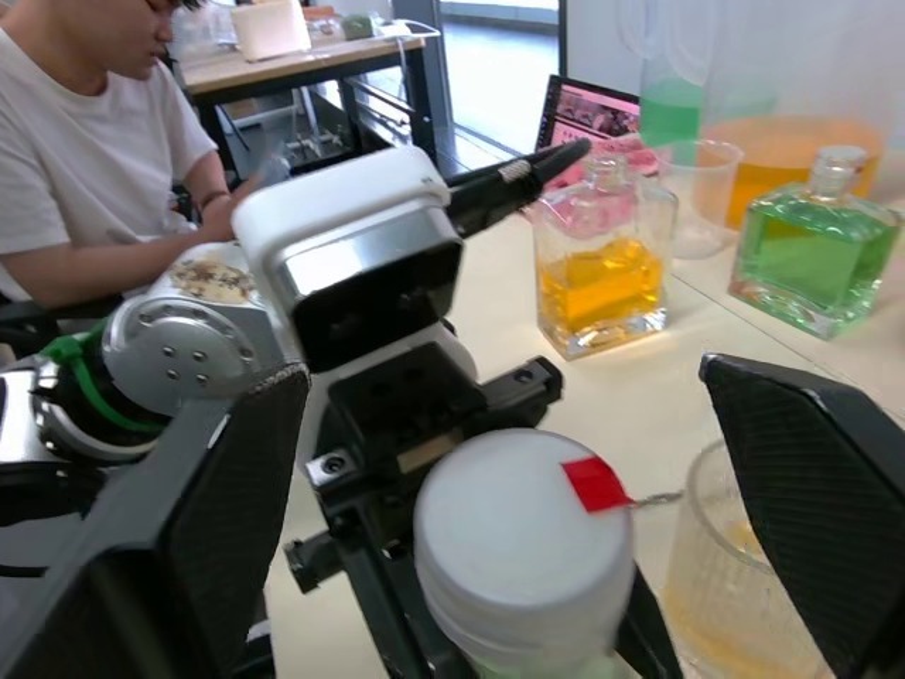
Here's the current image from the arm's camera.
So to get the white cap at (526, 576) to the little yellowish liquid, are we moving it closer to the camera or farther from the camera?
farther
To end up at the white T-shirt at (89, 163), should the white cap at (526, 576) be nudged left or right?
left
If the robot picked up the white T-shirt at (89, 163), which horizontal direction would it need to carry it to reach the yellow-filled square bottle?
right
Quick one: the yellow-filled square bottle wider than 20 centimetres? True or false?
False
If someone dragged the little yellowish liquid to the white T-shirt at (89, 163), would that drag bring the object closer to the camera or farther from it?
farther
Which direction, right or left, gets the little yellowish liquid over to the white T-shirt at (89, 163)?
left
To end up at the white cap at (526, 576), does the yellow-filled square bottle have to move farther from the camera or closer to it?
closer
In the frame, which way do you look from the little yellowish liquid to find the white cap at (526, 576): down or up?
down
